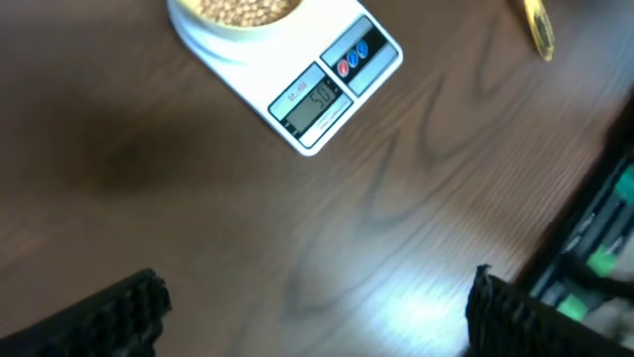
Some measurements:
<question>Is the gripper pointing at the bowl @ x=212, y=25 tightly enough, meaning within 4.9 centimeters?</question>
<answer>No.</answer>
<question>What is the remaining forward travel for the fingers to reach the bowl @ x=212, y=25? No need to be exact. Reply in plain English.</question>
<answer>About 20 centimeters.</answer>
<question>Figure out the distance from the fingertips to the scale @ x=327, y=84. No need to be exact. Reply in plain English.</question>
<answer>Looks like 25 centimeters.</answer>
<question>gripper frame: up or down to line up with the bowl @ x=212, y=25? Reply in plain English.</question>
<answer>Shift up.</answer>
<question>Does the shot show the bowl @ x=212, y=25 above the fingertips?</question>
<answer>Yes.</answer>
